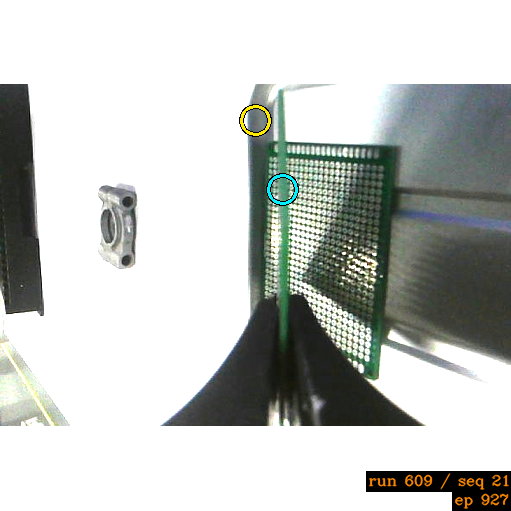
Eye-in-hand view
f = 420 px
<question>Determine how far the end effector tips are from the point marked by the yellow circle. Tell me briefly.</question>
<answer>9.3 centimetres away.</answer>
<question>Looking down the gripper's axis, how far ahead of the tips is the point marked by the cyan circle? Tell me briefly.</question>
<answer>Close to 1.9 centimetres.</answer>
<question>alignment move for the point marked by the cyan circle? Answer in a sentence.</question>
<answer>Move 0.0 centimetres left and 3.5 centimetres up to align with the point marked by the cyan circle.</answer>
